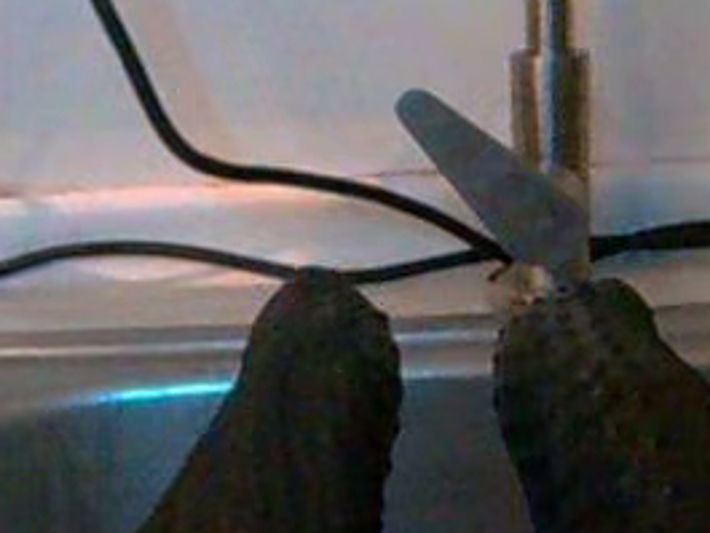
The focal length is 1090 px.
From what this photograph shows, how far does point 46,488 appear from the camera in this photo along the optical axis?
341 mm

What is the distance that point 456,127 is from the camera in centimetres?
32.7

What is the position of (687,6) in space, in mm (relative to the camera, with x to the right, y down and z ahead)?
(126, -99, 401)

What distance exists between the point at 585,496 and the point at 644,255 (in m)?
0.347

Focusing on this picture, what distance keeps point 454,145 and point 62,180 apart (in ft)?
0.589

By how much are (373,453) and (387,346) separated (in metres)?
0.019

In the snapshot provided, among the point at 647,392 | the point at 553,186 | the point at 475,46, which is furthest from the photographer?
the point at 475,46

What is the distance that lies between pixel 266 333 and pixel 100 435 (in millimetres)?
265

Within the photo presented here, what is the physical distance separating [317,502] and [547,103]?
0.299m

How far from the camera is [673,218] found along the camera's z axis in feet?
1.374

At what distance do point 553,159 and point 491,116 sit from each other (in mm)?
56

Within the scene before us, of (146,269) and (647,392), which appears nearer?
(647,392)

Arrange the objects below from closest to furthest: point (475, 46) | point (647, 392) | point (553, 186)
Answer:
point (647, 392), point (553, 186), point (475, 46)

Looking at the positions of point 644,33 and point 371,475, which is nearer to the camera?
point 371,475

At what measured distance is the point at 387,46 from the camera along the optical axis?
402 mm

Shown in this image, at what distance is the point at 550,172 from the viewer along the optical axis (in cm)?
33.9

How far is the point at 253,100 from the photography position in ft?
1.353

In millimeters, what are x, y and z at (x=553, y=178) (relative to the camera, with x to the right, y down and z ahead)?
(62, -28, 334)

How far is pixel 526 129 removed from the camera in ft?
1.185

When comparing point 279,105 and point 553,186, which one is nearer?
point 553,186

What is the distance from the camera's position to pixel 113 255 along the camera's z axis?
425mm

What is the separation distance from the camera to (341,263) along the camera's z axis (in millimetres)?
411

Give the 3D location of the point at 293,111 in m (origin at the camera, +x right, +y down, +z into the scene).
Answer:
(-0.023, -0.060, 0.413)
